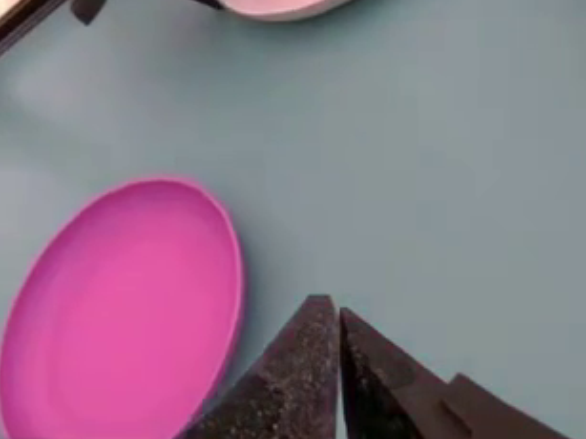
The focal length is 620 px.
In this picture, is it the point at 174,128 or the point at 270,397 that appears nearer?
the point at 270,397

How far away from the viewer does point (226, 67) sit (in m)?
0.476

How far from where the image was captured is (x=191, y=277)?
0.388m

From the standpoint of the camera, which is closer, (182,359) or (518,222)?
(518,222)

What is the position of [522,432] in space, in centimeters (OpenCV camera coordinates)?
(2.3, 2.1, 6.2)

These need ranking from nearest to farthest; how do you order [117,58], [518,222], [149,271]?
1. [518,222]
2. [149,271]
3. [117,58]

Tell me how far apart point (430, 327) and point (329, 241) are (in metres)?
0.080

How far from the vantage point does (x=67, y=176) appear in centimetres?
51.3

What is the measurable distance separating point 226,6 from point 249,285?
241mm

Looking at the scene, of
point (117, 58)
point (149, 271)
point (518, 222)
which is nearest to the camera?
point (518, 222)

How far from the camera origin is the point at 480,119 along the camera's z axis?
347 millimetres

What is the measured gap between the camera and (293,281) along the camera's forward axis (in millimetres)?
357

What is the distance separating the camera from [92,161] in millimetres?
506

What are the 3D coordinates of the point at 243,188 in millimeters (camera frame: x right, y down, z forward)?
(-33, -21, 409)

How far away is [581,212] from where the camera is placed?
29.8 centimetres

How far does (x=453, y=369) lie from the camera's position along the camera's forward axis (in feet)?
0.958

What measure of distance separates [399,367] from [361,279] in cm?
26.0

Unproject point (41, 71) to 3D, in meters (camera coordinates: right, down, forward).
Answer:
(-0.260, -0.153, 0.623)

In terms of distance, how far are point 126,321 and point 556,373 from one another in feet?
0.842

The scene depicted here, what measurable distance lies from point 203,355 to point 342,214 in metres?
0.115

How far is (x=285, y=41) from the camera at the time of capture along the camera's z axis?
1.496 ft

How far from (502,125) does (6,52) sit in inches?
22.67

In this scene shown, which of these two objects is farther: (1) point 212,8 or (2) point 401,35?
(1) point 212,8
